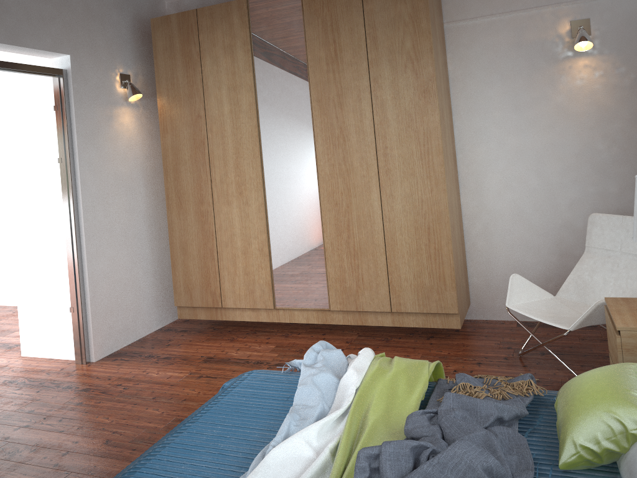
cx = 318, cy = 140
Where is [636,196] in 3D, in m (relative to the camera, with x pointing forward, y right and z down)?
(2.34, 1.37, 0.24)

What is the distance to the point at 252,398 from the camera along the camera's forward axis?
7.68ft

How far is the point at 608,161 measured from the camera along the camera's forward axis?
3665 mm

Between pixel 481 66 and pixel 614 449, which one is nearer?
pixel 614 449

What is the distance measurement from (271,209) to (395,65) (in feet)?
4.49

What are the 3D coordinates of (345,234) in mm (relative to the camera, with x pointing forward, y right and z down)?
(3740, 186, 651)

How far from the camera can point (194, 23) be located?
13.7 feet

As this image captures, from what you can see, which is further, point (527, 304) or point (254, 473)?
point (527, 304)

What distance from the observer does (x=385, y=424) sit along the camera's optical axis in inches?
73.9

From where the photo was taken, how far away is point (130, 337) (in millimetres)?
4177

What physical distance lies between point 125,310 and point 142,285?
9.7 inches

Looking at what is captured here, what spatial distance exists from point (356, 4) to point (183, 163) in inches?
71.0

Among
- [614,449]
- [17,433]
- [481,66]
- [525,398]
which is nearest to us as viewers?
[614,449]

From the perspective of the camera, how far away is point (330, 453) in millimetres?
1758

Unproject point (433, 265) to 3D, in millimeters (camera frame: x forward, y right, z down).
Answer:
(3517, 748, 810)

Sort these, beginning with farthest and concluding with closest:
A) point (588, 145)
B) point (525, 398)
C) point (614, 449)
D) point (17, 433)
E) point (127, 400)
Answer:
point (588, 145), point (127, 400), point (17, 433), point (525, 398), point (614, 449)

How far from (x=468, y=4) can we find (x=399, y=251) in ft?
6.13

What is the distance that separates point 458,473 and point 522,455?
1.10 feet

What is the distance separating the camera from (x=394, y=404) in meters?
2.02

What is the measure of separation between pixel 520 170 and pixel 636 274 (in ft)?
3.48

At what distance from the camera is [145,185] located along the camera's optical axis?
14.7ft

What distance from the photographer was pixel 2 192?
5822 mm

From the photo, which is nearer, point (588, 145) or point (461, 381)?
point (461, 381)
